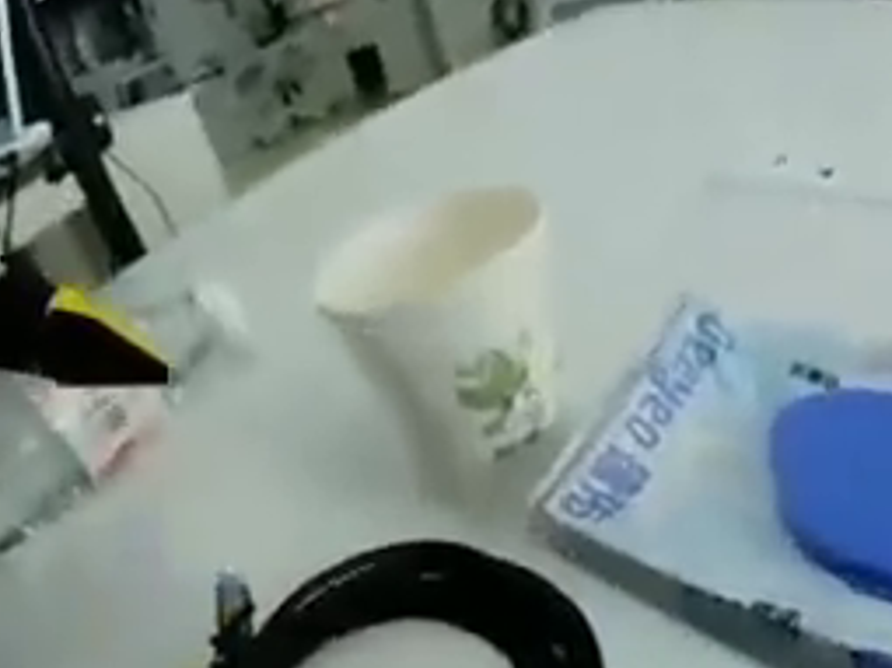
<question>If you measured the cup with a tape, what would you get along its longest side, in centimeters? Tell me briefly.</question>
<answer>8.7 cm end to end.</answer>
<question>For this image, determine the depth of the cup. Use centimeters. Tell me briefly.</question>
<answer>About 19.8 cm.</answer>
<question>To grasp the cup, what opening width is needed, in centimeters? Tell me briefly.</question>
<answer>5.8 cm, roughly.</answer>
